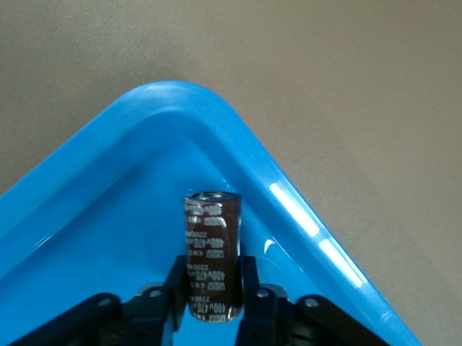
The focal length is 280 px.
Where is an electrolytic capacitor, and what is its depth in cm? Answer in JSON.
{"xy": [212, 213], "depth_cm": 12.9}
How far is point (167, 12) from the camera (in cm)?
14.5
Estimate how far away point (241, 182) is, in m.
0.14
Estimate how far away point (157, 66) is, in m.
0.15
